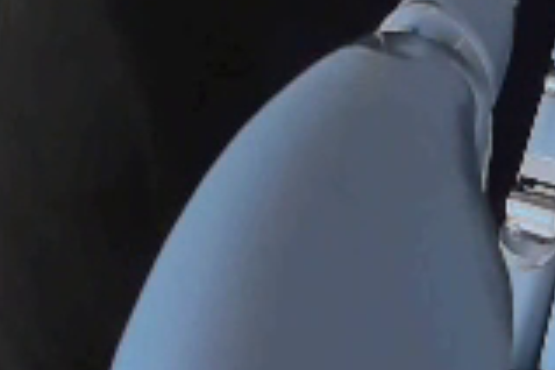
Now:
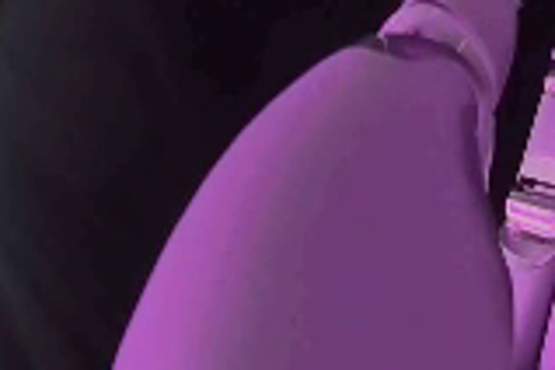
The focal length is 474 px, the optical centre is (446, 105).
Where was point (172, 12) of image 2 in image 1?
[149, 61]
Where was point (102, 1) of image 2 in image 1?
[82, 45]
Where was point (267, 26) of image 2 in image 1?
[241, 79]
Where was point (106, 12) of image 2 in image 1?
[85, 56]
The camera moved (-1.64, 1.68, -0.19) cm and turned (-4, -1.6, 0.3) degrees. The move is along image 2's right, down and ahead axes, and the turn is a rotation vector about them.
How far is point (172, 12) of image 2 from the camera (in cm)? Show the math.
In image 1: (149, 61)
Lens distortion: too large to triangulate
Depth by eye ~ 65.1 cm
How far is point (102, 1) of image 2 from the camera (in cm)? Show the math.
In image 1: (82, 45)
Lens distortion: too large to triangulate
Depth by eye ~ 69.5 cm
